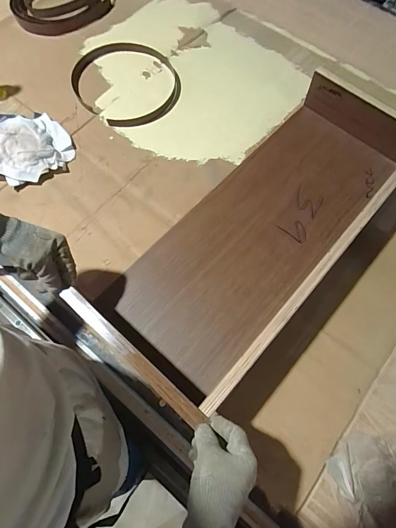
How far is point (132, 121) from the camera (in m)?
0.796
